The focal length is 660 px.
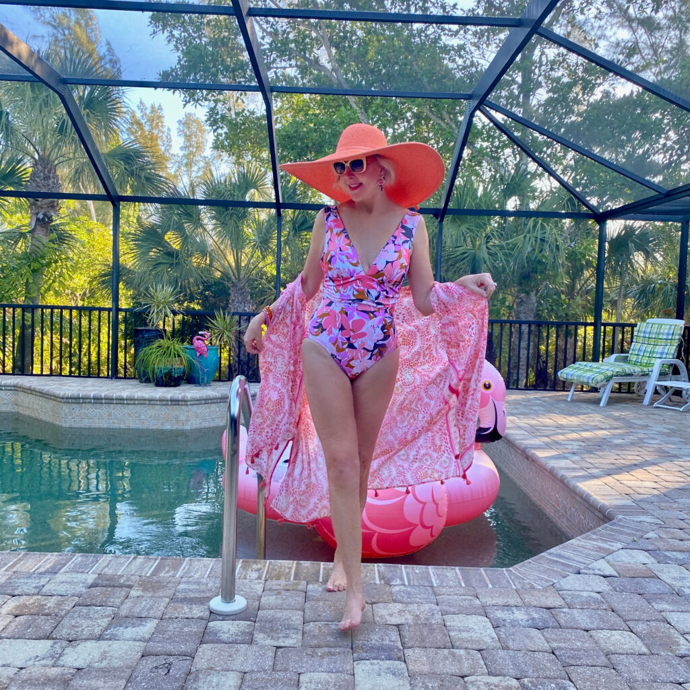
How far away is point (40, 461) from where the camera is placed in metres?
5.01

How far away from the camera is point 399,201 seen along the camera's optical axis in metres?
2.38

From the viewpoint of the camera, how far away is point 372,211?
2.19 metres

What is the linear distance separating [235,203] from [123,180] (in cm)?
210

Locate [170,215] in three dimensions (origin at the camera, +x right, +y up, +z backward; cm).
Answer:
(-278, 205, -1045)

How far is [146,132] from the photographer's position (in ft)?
34.9

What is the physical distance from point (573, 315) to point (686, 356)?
211 inches

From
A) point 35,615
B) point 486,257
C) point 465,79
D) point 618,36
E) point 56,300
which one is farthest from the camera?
point 56,300

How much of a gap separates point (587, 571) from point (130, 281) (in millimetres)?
10233

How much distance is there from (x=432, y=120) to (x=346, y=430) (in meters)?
8.20

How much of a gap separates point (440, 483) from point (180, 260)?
7.92m

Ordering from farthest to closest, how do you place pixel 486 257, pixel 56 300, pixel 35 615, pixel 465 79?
pixel 56 300 → pixel 486 257 → pixel 465 79 → pixel 35 615

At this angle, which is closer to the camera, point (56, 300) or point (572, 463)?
point (572, 463)

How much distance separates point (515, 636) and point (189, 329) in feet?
23.6

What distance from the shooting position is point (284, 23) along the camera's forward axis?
6195 mm

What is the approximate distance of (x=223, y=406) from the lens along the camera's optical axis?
6.60 meters

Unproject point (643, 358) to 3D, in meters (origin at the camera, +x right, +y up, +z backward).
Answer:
(3.41, -0.15, -7.51)

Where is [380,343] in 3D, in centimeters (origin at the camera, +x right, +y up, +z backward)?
(11, 1, -209)

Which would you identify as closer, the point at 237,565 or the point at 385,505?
the point at 237,565

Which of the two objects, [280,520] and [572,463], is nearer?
[280,520]

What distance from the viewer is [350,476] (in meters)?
2.03

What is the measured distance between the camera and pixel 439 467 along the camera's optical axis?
8.34 feet

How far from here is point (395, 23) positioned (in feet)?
19.3
